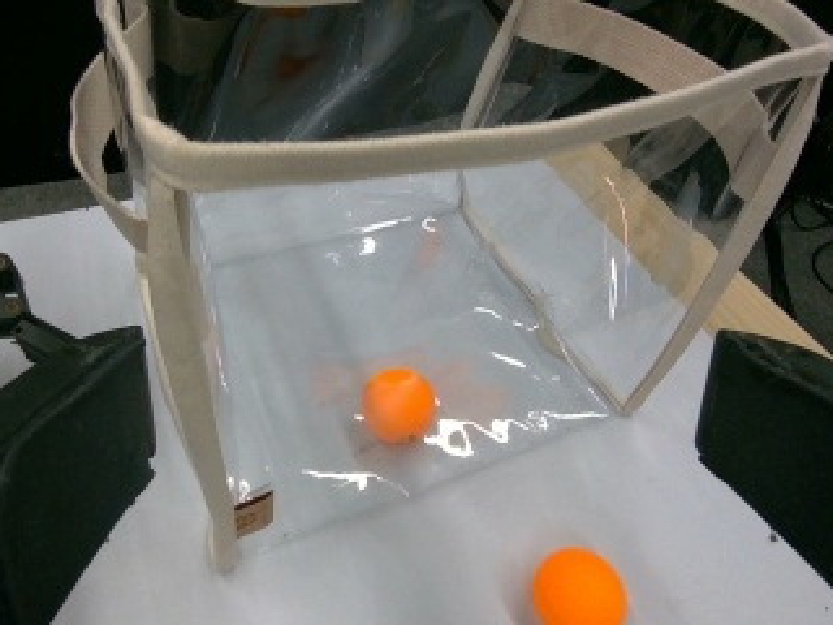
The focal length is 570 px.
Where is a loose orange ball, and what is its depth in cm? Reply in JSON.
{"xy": [579, 589], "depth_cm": 24.4}
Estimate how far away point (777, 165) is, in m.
0.220
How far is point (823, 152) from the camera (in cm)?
147.1
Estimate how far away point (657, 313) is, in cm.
39.1
